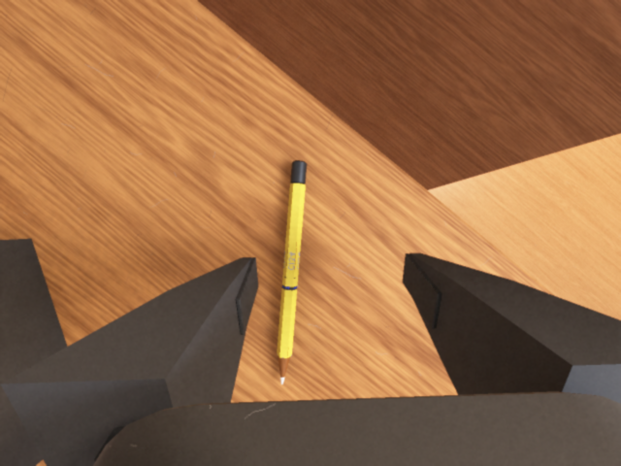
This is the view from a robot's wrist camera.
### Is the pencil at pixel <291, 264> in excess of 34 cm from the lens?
No

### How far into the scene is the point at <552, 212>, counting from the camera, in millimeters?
The depth is 1090 mm.

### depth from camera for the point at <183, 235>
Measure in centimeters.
Maybe 17.6 cm.

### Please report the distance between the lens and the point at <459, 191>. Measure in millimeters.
The point at <459, 191> sits about 1092 mm away.

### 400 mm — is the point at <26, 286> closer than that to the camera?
Yes

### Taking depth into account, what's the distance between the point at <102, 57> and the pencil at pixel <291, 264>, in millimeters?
Roughly 177 mm in a straight line.

